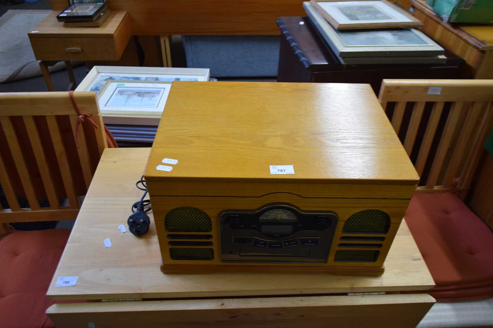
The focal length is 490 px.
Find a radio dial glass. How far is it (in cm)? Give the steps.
Location: (278, 215)
Opposite edges: (260, 216), (295, 215)
Size in pixels = sqrt((295 - 260)^2 + (216 - 215)^2) = 35 px
Real size ≈ 6.2 cm
Distance from the camera = focal length * real size / size in pixels = 490 * 6.2 / 35 = 86.8 cm
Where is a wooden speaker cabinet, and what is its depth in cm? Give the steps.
Location: (283, 200)
Opposite edges: (145, 174), (417, 182)
Size in pixels = sqrt((417 - 145)^2 + (182 - 174)^2) = 272 px
Real size ≈ 48.2 cm
Distance from the camera = focal length * real size / size in pixels = 490 * 48.2 / 272 = 86.8 cm
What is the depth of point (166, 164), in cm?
79.9
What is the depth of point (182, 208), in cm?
84.0
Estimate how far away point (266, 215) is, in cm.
84.5
